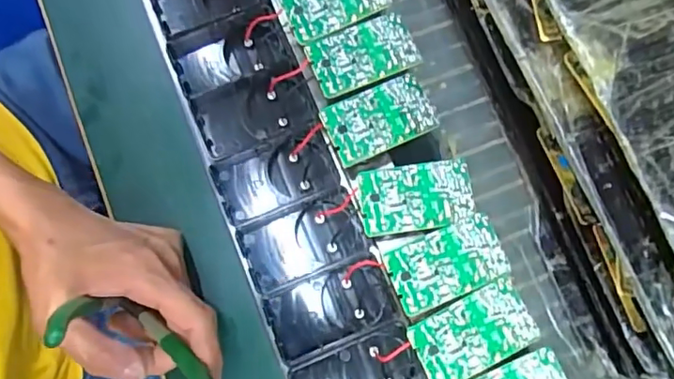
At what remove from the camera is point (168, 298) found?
0.327 m

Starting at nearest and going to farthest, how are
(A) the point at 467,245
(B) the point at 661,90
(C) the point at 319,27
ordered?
(B) the point at 661,90 < (A) the point at 467,245 < (C) the point at 319,27

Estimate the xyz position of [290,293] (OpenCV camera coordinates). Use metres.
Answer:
(-0.028, 0.062, 0.332)

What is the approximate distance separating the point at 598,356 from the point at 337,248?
0.188m

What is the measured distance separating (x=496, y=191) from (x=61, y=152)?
0.427 m

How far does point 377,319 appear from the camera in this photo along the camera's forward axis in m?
0.327

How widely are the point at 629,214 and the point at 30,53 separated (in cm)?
56.1

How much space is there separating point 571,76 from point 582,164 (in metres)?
0.047

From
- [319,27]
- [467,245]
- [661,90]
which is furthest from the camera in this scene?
[319,27]

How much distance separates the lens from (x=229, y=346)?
0.396 meters

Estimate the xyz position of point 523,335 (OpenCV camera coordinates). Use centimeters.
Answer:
(10.0, 7.8, 29.6)

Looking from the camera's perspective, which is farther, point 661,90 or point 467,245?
point 467,245

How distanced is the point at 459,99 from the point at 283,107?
0.136 m

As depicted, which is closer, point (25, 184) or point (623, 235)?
point (623, 235)

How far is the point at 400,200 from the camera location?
31.2 cm

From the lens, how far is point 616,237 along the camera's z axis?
26.6 cm

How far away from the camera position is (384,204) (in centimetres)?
31.0

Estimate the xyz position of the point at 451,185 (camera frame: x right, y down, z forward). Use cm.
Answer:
(6.5, -0.2, 31.4)

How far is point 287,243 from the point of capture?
1.110ft

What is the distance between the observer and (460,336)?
0.296m

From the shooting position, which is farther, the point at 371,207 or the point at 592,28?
the point at 371,207

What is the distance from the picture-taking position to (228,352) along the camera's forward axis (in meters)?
0.396

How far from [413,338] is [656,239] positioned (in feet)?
0.425
